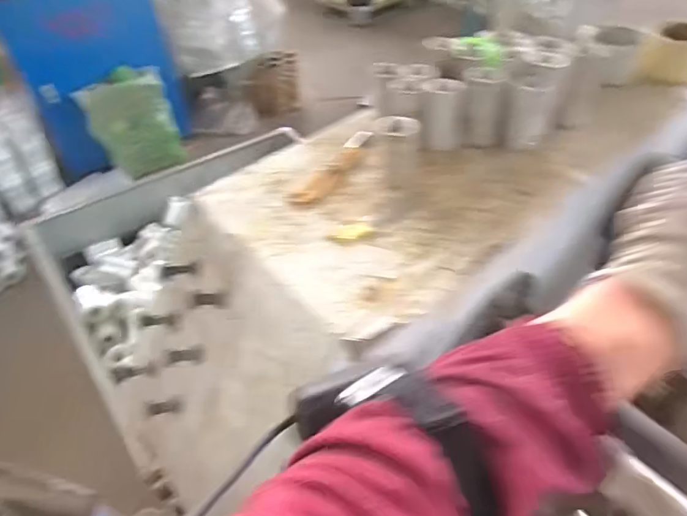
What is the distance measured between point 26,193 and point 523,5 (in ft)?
8.095

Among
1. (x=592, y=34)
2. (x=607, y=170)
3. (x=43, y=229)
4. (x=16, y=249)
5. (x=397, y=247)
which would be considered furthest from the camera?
(x=16, y=249)

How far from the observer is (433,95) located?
0.602 m

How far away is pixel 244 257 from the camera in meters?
0.528

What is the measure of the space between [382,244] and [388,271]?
44 millimetres

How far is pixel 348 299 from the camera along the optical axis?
462mm

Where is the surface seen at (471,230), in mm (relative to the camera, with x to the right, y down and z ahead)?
(142, -30, 526)

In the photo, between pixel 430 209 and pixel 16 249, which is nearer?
pixel 430 209

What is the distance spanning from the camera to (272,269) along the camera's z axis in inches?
19.57

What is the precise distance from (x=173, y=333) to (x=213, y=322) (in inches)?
3.02

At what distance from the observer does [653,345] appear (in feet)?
0.778

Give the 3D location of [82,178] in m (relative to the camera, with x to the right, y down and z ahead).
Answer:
(-1.380, -0.423, 2.526)

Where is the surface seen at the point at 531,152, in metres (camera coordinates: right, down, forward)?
(0.250, -0.140, 0.634)

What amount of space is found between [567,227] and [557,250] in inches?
1.16

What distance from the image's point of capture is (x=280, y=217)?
56.3 cm

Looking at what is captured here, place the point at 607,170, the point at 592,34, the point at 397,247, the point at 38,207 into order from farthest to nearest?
the point at 38,207, the point at 592,34, the point at 607,170, the point at 397,247

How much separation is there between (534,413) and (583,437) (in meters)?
0.023

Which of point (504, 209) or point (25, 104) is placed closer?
point (504, 209)

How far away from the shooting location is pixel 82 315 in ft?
4.647

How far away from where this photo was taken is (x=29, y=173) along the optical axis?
2368 millimetres

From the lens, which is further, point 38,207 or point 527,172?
point 38,207

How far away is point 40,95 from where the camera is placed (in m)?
2.247

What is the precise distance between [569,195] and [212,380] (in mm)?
474
